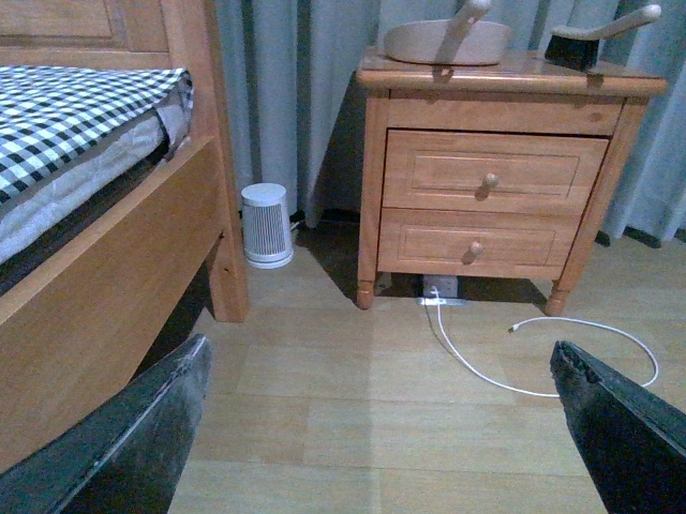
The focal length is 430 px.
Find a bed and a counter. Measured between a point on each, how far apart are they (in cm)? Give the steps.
Bed: pixel (108, 278), depth ≈ 41.3 cm
Counter: pixel (504, 117), depth ≈ 69.9 cm
Gap in the image plane ≈ 55.5 cm
Depth gap = 69.9 − 41.3 = 28.6 cm
Straight-line distance = √(gap in the image plane² + depth gap²) = √(55.5² + 28.6²) = 62.4 cm
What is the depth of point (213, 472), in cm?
62.9
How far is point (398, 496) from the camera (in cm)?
60.4
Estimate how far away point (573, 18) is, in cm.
86.8
